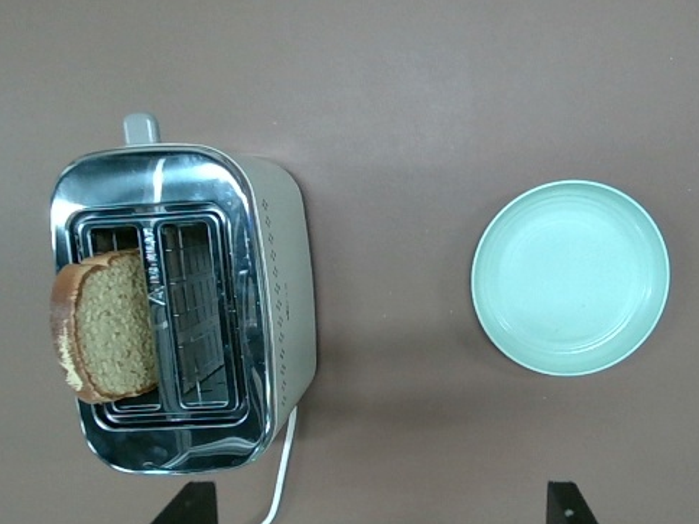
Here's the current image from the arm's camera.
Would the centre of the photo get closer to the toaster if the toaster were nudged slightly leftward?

No.

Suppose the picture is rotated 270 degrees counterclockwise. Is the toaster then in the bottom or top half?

Top.

